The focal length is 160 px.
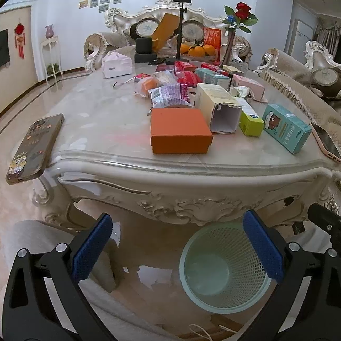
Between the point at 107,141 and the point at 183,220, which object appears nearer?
the point at 107,141

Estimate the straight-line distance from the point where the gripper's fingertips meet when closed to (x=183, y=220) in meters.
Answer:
0.202

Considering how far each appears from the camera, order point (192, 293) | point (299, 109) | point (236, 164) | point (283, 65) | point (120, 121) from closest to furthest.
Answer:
1. point (236, 164)
2. point (120, 121)
3. point (192, 293)
4. point (299, 109)
5. point (283, 65)

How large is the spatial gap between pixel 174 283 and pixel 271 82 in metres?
1.507

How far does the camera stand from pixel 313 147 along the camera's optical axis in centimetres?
23.7

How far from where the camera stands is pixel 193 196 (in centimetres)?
26.2

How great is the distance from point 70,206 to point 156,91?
306 millimetres

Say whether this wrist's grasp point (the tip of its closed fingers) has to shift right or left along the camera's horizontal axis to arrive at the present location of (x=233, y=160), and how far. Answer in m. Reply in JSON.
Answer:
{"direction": "right", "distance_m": 0.074}

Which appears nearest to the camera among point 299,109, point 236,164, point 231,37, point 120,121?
point 236,164

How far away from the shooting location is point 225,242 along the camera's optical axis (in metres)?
0.431

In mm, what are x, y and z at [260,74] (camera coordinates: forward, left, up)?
(1169, -848, 924)

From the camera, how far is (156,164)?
18.7 cm

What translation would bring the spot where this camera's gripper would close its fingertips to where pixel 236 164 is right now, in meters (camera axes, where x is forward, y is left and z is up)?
(0.060, -0.077, 0.042)

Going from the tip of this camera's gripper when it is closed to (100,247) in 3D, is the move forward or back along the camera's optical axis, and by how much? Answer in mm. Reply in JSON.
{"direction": "back", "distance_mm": 45}

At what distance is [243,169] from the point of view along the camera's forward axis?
18.8 cm

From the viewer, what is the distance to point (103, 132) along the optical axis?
22.2 cm

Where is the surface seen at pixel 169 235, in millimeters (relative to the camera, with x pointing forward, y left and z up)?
(611, 6, -260)

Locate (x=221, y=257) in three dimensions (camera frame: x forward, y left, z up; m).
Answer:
(0.521, -0.189, -0.329)

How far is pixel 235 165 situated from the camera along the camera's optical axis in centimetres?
19.0

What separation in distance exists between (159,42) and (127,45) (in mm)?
1314

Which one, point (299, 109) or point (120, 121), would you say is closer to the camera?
point (120, 121)

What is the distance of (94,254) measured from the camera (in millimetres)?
78

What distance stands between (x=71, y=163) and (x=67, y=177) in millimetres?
94

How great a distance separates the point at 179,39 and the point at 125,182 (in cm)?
65.4

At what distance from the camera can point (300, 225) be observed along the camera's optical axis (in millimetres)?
598

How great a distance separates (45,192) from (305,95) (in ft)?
4.575

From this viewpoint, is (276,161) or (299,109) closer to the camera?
(276,161)
